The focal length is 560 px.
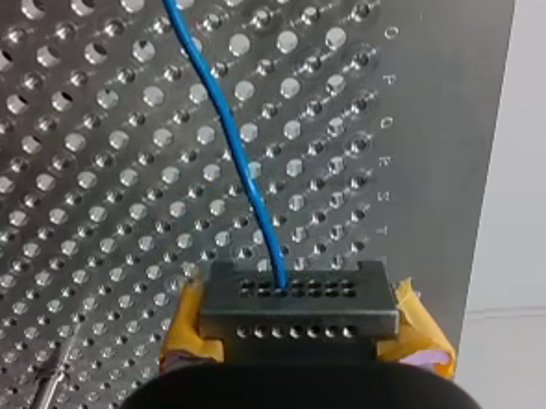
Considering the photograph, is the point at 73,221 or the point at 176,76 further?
the point at 73,221

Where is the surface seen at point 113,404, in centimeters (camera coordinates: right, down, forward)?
(-10.5, 13.2, 36.8)

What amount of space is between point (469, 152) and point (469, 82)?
0.115 ft

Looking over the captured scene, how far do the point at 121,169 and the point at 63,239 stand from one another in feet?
0.181

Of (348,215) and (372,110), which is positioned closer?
(372,110)

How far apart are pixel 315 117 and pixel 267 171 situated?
35mm

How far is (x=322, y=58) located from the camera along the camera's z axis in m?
0.238

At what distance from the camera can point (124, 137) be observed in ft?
0.859

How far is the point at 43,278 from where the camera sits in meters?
0.311

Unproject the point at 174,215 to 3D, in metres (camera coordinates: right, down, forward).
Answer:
(-0.050, 0.006, 0.283)

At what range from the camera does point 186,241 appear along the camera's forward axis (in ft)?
0.963

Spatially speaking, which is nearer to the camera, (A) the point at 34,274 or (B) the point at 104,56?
(B) the point at 104,56

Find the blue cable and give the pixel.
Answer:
(239, 154)

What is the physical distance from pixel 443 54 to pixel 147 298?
0.200m

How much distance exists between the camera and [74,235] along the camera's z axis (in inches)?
11.43

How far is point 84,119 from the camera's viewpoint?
0.255 m

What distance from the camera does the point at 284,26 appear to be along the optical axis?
0.232 metres

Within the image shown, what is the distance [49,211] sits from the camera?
28.3cm

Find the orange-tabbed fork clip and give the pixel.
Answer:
[300,308]
